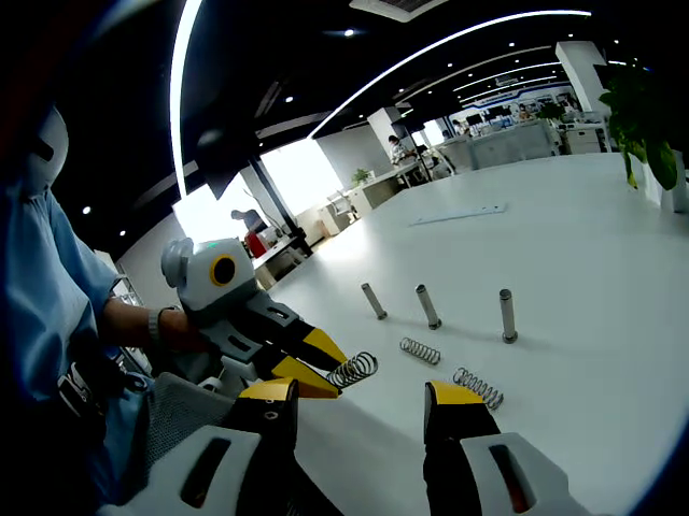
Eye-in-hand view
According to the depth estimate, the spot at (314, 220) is 4.67 metres from the camera.
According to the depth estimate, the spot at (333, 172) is 4.70 metres from the camera.
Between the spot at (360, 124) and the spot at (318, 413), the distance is 5.93 metres.
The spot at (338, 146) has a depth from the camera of 4.66 metres.
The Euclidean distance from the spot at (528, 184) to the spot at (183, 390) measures 0.85 metres.
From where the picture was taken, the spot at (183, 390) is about 0.21 metres away.
